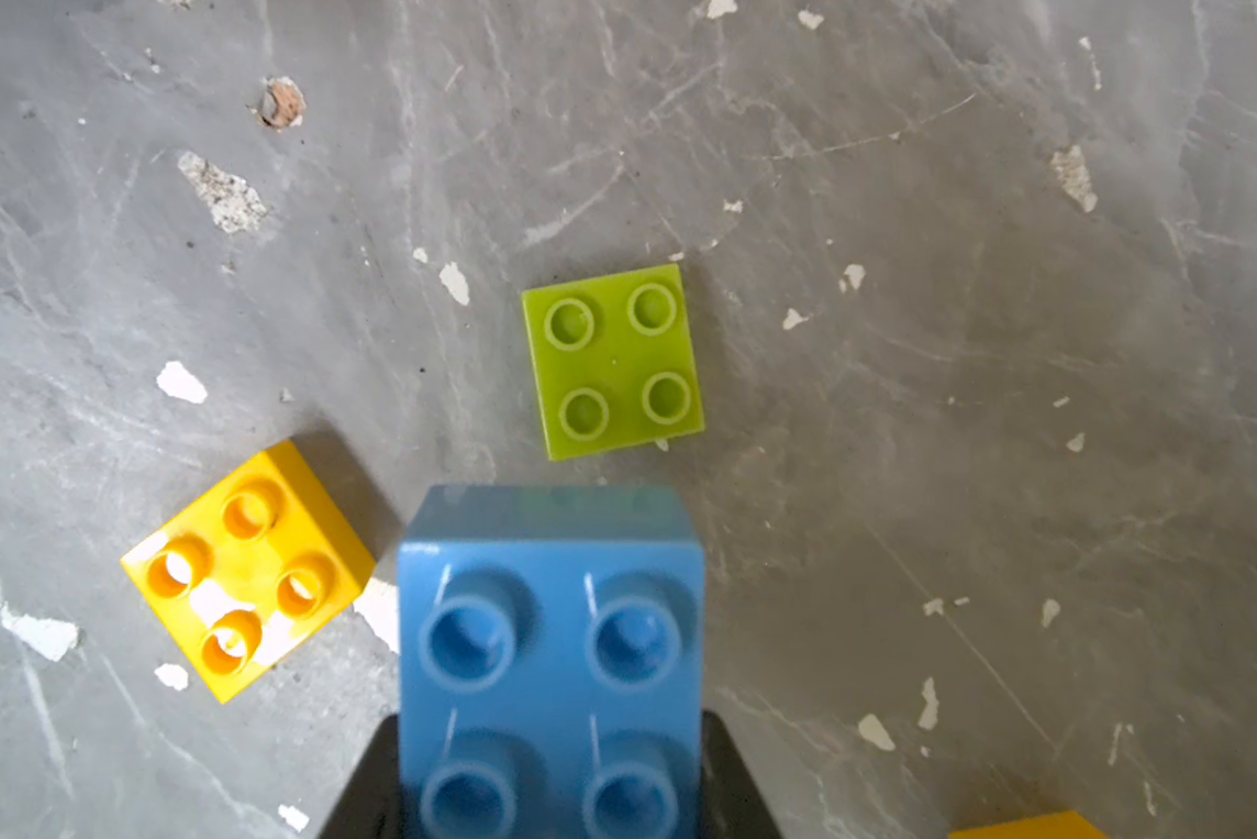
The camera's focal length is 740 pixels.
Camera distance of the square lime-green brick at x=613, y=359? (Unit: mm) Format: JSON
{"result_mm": 144}
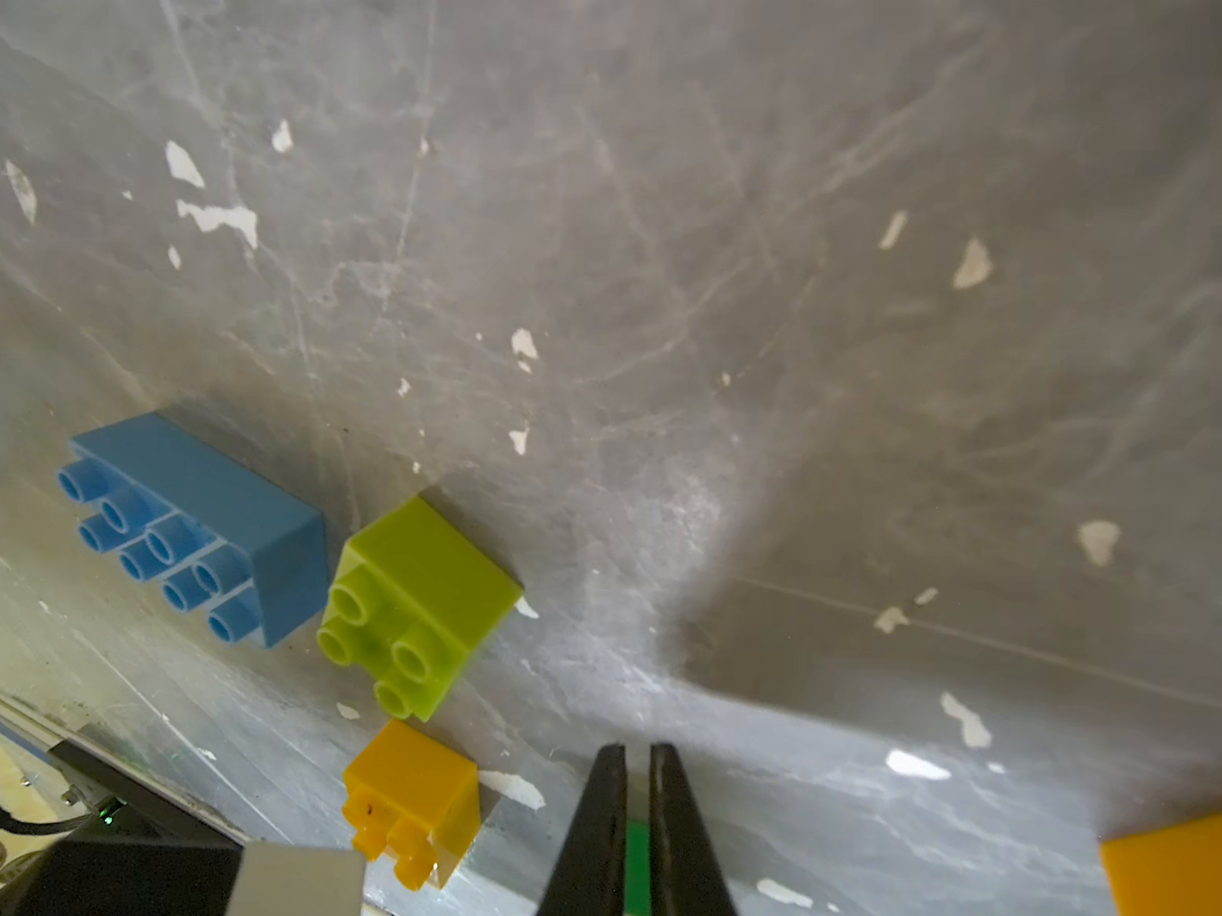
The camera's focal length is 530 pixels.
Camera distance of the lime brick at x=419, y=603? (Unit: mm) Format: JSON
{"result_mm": 104}
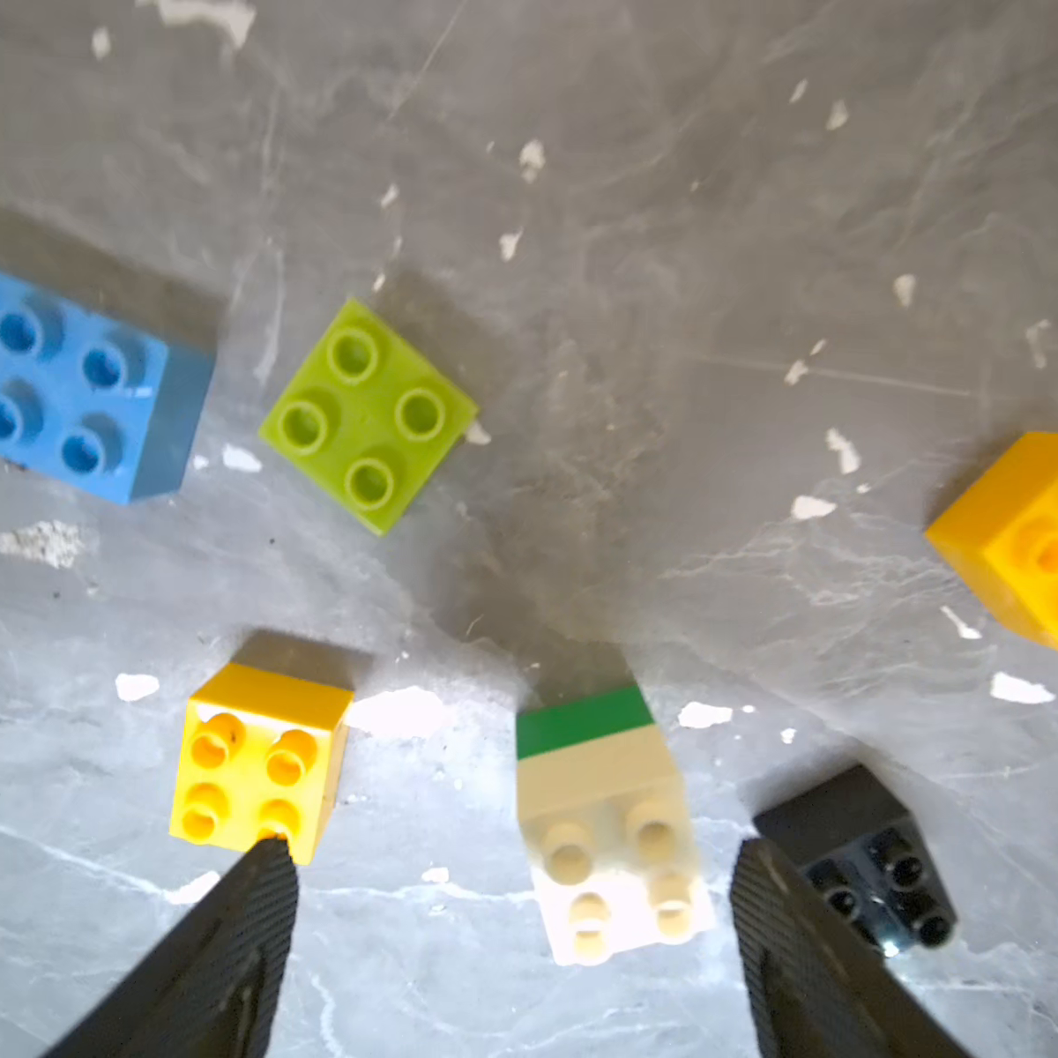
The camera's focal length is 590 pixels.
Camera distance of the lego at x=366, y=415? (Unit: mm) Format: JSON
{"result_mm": 118}
